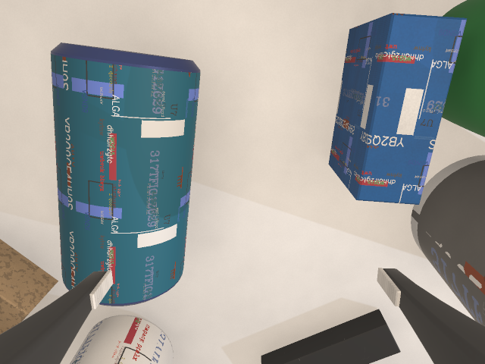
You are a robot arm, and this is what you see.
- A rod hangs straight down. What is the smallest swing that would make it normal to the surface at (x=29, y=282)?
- roughly 90°
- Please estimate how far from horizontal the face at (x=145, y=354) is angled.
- roughly 90°
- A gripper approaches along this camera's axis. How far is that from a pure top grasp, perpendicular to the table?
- roughly 19°
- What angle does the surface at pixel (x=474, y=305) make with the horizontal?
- roughly 87°
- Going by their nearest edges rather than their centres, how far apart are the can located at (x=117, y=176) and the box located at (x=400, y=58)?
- roughly 0.076 m
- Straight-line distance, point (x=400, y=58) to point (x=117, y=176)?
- roughly 0.124 m
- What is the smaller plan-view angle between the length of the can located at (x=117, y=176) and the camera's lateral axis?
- roughly 83°
